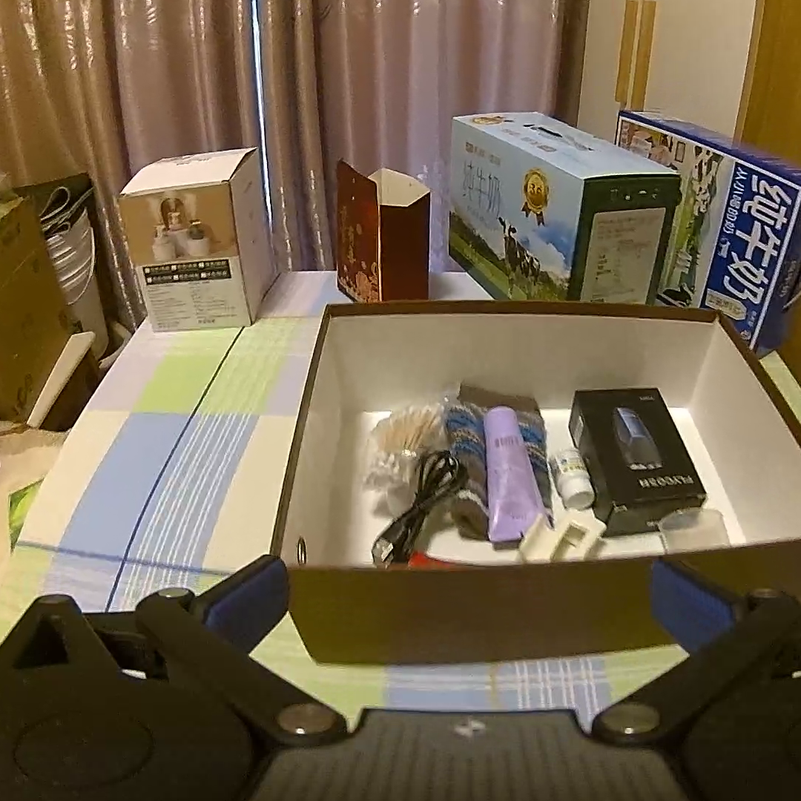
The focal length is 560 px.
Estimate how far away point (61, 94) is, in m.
0.99
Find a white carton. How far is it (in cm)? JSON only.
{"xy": [194, 214], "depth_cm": 48.9}
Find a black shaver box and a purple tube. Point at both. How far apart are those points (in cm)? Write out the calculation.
Black shaver box: pixel (627, 439), depth ≈ 42.6 cm
Purple tube: pixel (512, 489), depth ≈ 39.9 cm
Difference across the image ≈ 10.0 cm
Depth difference = 42.6 - 39.9 = 2.7 cm
Straight-line distance = √(difference across the image² + depth difference²) = √(10.0² + 2.7²) = 10.4 cm
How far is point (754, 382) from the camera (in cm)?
39.9
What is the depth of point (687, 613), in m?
0.11
